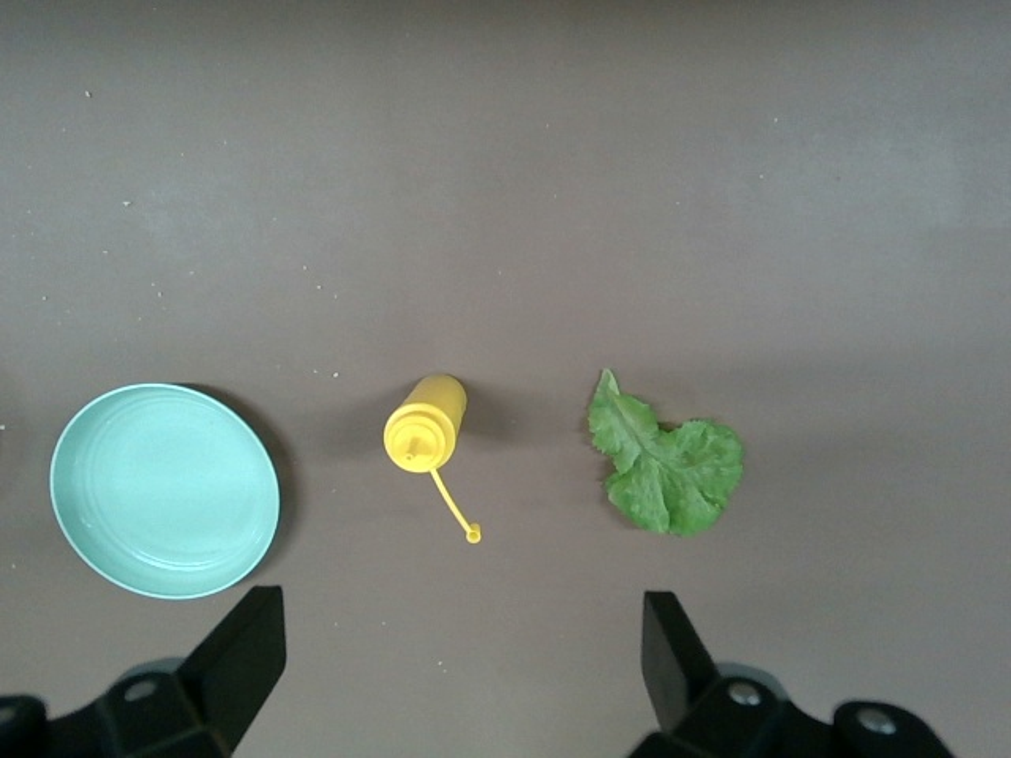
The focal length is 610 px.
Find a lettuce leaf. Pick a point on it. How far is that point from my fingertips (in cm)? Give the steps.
Where the fingertips would meet: pixel (469, 604), depth ~ 16.4 cm
Lettuce leaf: pixel (664, 468), depth ~ 54.6 cm
Forward = object depth - fingertip depth = 54.6 - 16.4 = 38.2 cm
Right of the fingertips ~ 14.9 cm
Down from the fingertips ~ 1.8 cm
Straight-line distance = sqrt(forward**2 + right**2 + down**2) = sqrt(38.2**2 + 14.9**2 + 1.8**2) = 41.0 cm
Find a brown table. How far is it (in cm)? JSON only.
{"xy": [506, 190], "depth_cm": 50.9}
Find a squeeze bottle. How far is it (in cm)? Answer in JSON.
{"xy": [427, 427], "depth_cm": 39.5}
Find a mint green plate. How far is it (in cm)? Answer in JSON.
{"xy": [166, 491], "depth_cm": 55.0}
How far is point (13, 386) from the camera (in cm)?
53.5
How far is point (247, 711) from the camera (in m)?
0.129
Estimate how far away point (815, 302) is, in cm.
52.8
